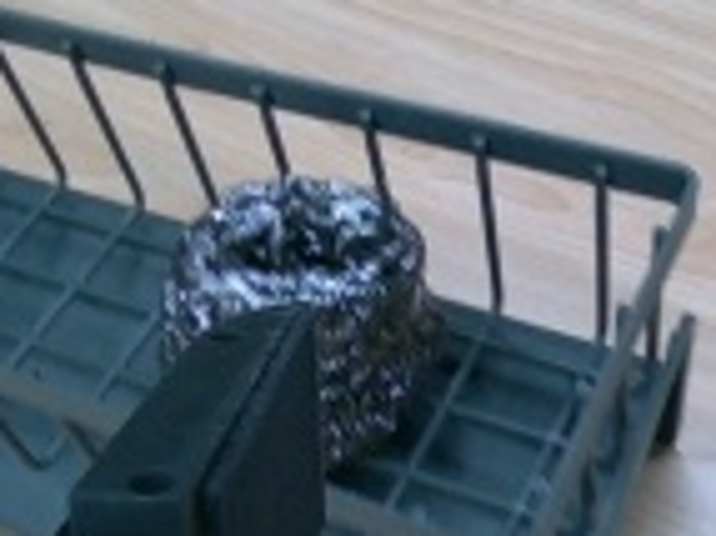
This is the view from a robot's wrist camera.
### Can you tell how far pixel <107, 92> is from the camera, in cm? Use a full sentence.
The camera is separated from pixel <107, 92> by 42.7 centimeters.

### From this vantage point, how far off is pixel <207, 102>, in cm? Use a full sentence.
In camera coordinates, pixel <207, 102> has a depth of 41.4 centimeters.

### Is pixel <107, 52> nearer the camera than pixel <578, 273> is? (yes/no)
Yes.

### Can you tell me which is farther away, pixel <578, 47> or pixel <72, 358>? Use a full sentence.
Of pixel <578, 47> and pixel <72, 358>, the more distant from the viewpoint is pixel <578, 47>.

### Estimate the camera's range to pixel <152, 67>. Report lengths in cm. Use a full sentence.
Relative to the camera, pixel <152, 67> sits at a depth of 26.5 centimeters.

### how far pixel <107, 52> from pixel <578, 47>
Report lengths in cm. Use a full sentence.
The distance of pixel <107, 52> from pixel <578, 47> is about 19.1 centimeters.

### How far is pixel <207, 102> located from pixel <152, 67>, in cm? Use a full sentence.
Pixel <207, 102> and pixel <152, 67> sit about 15.0 centimeters from each other.

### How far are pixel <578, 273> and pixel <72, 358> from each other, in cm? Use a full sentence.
The direct distance between pixel <578, 273> and pixel <72, 358> works out to 14.8 centimeters.

